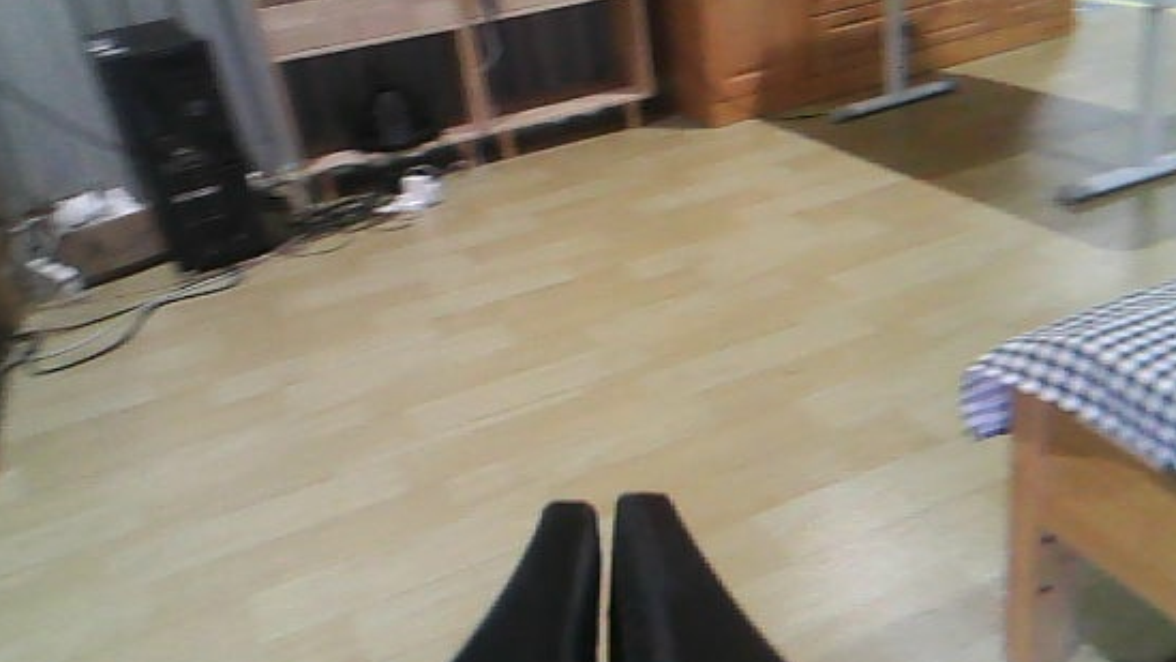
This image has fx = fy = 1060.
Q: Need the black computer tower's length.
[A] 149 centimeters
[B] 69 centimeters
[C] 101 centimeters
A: [B]
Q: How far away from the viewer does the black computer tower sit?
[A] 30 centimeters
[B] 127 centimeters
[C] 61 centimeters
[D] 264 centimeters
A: [D]
